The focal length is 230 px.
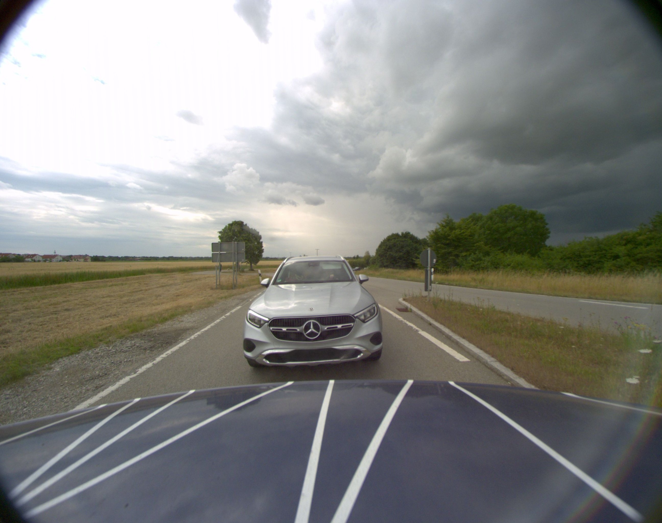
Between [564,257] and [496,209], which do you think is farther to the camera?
[496,209]

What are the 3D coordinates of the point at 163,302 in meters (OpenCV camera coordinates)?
(-7.71, 1.75, 10.64)

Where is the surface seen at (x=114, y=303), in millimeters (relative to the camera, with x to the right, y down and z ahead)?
(-9956, 1777, 10600)

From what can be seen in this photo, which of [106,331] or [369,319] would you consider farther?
[106,331]

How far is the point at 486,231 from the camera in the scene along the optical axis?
1064 inches

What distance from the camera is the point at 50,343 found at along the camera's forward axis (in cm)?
531

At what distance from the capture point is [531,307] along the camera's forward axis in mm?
7826

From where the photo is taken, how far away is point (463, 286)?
1394cm

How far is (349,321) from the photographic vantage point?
281 centimetres

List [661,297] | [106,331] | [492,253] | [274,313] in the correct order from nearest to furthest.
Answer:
[274,313] → [106,331] → [661,297] → [492,253]

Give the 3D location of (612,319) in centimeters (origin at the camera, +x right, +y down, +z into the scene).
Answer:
(747, 148, 619)

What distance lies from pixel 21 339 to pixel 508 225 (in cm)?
3316

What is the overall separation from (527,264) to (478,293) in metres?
13.6

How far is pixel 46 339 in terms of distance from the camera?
5556mm

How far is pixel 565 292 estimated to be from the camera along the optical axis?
1174 centimetres

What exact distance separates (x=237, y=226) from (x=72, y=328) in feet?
108

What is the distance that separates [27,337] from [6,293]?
43.8ft

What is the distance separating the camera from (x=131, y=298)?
11788mm

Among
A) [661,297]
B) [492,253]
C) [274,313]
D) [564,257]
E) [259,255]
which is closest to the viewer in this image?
[274,313]

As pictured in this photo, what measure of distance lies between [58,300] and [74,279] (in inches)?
497

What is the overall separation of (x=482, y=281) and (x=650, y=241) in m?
12.5

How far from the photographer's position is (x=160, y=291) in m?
14.3

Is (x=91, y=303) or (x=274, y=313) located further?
(x=91, y=303)
